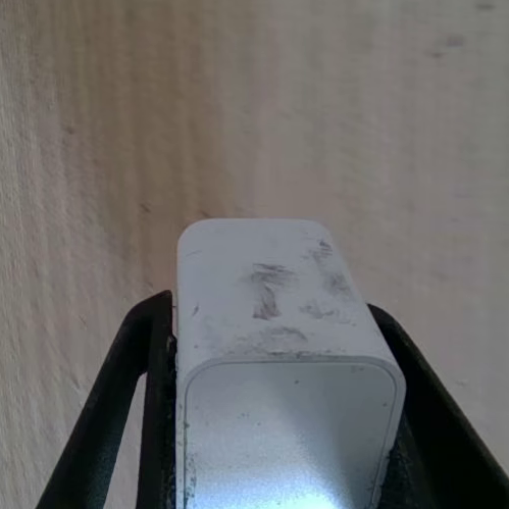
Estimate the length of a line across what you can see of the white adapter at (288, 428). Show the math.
Physical span ~ 3.1 cm
Edges: (176, 427), (398, 429)
Span in pixels = sqrt((398 - 176)**2 + (429 - 427)**2) = 222 px
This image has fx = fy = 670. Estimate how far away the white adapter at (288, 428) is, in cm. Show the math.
Depth = focal length * physical span / span in pixels = 670 * 3.1 / 222 = 9.4 cm
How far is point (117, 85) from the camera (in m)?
0.157
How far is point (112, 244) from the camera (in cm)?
16.6
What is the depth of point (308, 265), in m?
0.109
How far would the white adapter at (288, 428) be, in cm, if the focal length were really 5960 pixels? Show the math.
Depth = focal length * physical span / span in pixels = 5960 * 3.1 / 222 = 83.2 cm
